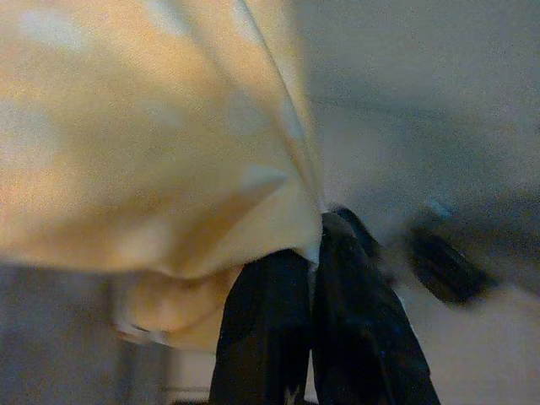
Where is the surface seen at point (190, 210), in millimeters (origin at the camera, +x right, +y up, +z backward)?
(-18, -1, -75)

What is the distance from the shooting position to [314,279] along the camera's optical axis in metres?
0.072

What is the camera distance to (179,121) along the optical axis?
0.260ft

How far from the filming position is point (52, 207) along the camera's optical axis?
74 mm

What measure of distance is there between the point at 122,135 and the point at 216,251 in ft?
0.111

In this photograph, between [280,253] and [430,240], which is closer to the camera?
[280,253]

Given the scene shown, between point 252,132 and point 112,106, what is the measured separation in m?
0.033

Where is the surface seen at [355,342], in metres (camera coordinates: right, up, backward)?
(0.015, -0.025, -0.061)

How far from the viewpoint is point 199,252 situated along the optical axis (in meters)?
0.076

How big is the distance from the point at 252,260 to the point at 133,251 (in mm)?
30

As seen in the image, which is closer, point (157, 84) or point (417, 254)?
point (157, 84)

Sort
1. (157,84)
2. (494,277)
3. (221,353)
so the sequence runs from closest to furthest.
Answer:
(221,353) < (157,84) < (494,277)

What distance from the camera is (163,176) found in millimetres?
76

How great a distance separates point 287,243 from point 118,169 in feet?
0.133

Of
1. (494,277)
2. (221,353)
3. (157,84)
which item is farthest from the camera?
(494,277)

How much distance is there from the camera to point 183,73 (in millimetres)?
84

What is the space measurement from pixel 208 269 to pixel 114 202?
1.00 inches

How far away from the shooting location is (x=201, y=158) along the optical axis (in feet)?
0.250

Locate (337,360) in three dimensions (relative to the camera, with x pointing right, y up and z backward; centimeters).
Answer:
(1.2, -2.9, -6.4)

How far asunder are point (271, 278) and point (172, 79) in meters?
0.053

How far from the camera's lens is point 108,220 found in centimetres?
7.6

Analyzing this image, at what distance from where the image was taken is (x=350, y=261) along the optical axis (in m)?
0.069

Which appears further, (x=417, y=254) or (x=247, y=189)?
(x=417, y=254)
